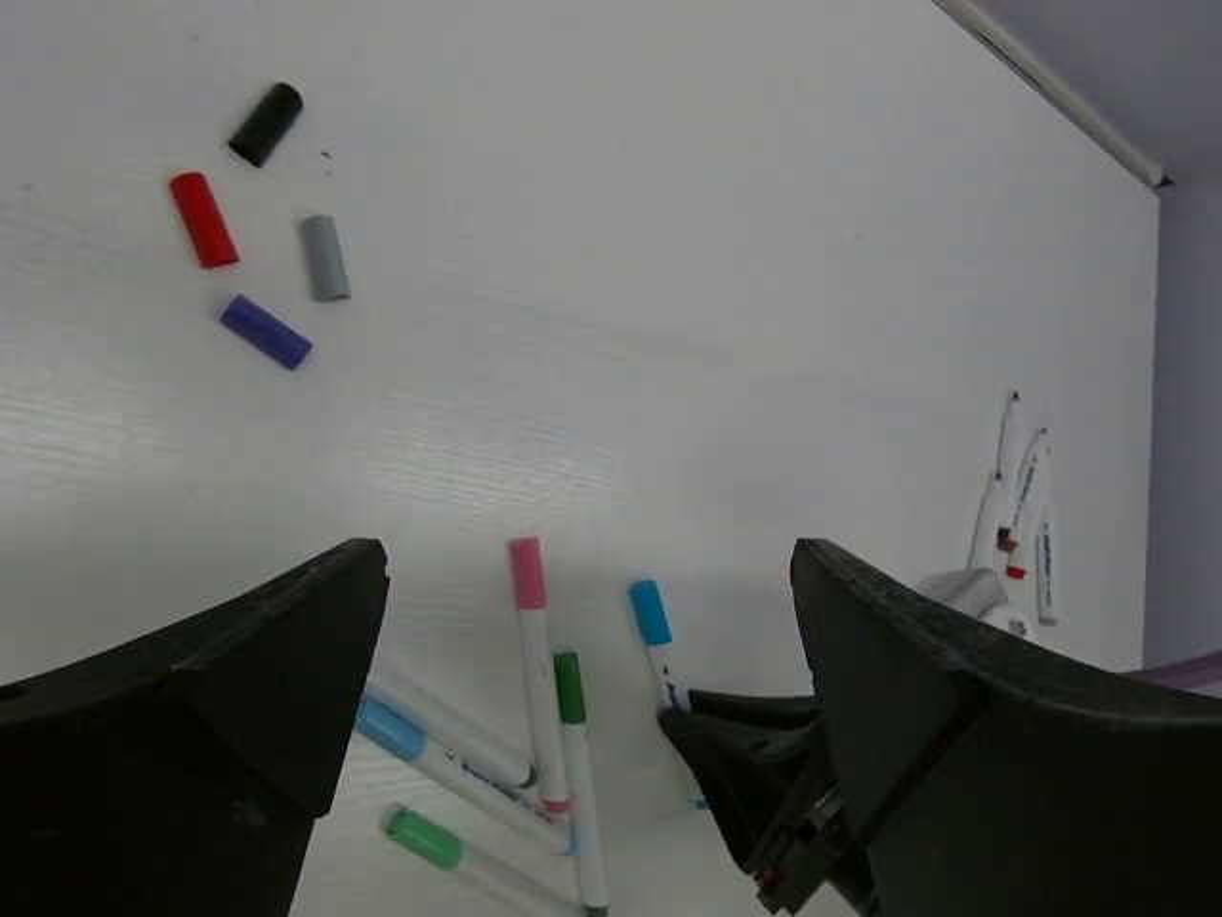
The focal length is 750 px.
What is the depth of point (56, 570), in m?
0.234
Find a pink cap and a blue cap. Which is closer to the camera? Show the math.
Pink cap: pixel (524, 549), depth ~ 32.3 cm
Blue cap: pixel (646, 597), depth ~ 35.7 cm
Comparison: 32.3 < 35.7
Answer: pink cap
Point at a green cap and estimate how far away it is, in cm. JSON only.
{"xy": [409, 830], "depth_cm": 29.0}
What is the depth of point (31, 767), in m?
0.060
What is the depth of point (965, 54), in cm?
54.1
